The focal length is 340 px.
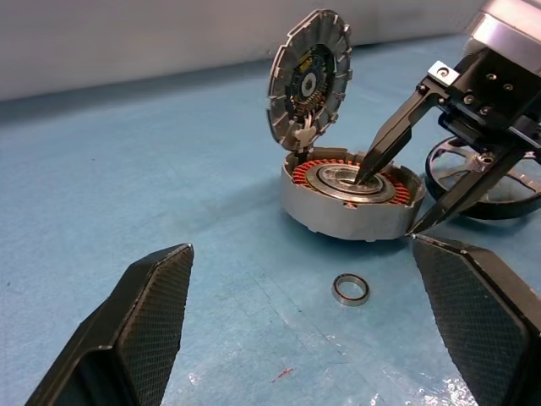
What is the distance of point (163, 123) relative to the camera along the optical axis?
1.250 ft

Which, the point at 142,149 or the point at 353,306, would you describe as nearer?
the point at 353,306

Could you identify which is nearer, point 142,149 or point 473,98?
point 473,98

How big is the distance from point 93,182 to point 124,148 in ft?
0.21

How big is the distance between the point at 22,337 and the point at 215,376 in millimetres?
103

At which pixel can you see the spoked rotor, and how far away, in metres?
[485, 159], 0.193 metres

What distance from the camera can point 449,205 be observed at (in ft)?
0.64

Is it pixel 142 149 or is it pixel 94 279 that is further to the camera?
pixel 142 149

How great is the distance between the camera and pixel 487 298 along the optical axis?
0.222ft

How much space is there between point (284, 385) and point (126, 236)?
5.63 inches

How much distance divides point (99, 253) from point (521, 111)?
0.829 ft

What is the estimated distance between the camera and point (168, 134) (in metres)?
0.36

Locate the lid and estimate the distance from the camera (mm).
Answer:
(308,78), 216 mm

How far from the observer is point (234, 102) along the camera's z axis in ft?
1.43

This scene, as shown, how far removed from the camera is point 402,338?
0.16 m

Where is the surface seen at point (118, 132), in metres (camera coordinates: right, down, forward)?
(-0.164, -0.081, 0.359)

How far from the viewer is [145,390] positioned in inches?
2.75

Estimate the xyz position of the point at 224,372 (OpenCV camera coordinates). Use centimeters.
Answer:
(-2.1, 7.5, 15.1)

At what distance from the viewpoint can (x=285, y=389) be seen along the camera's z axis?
0.14 m
